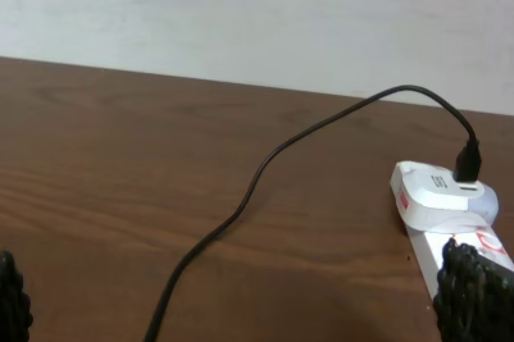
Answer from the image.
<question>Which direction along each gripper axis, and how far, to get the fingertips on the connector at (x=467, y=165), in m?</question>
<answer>right 0.19 meters, down 0.08 meters, forward 0.21 meters</answer>
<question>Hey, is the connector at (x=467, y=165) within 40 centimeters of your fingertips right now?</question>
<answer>yep</answer>
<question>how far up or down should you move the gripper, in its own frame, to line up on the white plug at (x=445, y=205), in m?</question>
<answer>down 0.10 meters</answer>
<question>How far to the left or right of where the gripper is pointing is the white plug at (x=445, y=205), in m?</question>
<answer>right 0.17 meters</answer>
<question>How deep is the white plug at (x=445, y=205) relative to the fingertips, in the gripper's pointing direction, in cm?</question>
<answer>19 centimeters</answer>
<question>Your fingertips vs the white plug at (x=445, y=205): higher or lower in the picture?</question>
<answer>lower</answer>
